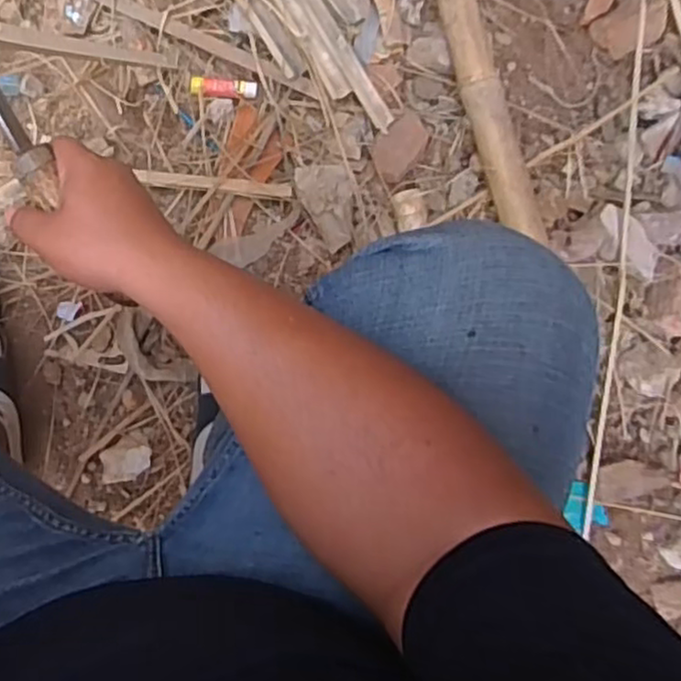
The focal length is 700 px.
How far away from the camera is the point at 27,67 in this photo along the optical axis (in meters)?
0.69

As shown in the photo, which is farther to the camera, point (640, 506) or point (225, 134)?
point (640, 506)

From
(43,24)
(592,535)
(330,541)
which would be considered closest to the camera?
(330,541)

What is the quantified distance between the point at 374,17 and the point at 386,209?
0.719 feet

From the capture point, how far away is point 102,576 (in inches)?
16.52

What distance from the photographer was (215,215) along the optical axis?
765mm

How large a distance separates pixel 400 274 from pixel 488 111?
1.383 ft

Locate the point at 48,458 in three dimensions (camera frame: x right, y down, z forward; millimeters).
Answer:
(-317, 127, 716)

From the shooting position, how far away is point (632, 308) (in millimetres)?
900

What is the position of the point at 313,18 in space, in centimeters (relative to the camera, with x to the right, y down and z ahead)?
(-3.4, -36.5, 77.8)

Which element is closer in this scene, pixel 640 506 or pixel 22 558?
pixel 22 558

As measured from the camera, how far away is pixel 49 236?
1.329 feet

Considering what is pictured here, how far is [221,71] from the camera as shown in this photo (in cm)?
77.2

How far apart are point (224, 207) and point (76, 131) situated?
0.605 ft

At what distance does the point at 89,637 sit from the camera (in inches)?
13.62

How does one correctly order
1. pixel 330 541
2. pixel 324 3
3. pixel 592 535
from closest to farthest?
pixel 330 541 < pixel 324 3 < pixel 592 535

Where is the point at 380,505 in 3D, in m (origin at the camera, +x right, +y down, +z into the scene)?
(0.015, 0.078, 0.353)

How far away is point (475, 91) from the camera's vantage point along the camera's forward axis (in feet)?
2.58

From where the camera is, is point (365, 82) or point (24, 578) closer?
point (24, 578)

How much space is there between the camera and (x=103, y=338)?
2.390 feet

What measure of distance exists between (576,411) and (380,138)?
0.47 m

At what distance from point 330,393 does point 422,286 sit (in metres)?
0.10

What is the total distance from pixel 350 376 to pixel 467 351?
81 mm
